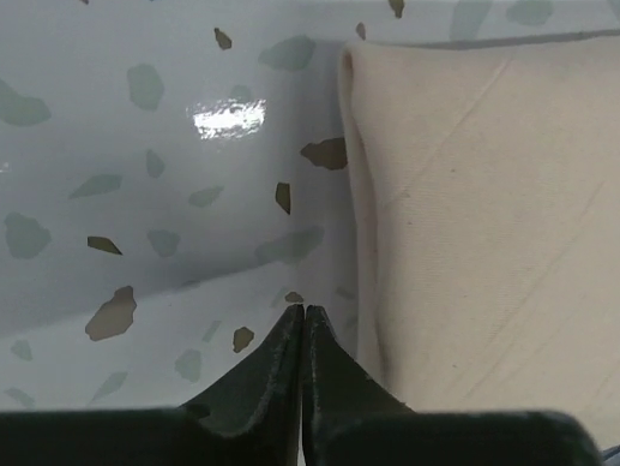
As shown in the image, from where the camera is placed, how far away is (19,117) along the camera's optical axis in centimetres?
11.6

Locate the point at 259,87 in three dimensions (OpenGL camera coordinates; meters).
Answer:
(-0.014, 0.042, -0.136)

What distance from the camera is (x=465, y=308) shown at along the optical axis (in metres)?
0.139

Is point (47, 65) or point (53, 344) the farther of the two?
point (53, 344)

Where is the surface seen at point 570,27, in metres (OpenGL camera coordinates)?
(0.098, 0.078, -0.171)

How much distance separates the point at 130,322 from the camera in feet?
0.516

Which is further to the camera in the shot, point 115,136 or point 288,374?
point 115,136

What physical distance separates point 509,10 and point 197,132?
4.47 inches

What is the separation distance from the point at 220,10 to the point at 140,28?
2.0cm

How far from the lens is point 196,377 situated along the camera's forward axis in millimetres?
181

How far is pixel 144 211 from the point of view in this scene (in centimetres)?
14.0

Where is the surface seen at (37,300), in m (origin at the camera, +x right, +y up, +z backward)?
(-0.080, -0.020, -0.141)

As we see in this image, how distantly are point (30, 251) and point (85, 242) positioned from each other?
14mm

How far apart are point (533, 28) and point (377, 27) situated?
0.065 metres

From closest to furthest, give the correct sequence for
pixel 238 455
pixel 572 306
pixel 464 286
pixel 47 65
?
pixel 238 455 < pixel 47 65 < pixel 464 286 < pixel 572 306

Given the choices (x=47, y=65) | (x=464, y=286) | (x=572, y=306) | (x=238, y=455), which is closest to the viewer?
(x=238, y=455)

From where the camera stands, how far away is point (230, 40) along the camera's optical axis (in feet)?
0.414

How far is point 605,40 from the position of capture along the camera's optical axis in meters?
0.146

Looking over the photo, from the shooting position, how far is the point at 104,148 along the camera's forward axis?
0.417 feet

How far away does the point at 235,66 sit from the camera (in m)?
0.130

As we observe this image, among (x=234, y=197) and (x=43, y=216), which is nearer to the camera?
(x=43, y=216)

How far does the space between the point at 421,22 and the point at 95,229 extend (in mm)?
118

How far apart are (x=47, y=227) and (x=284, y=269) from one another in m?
0.077
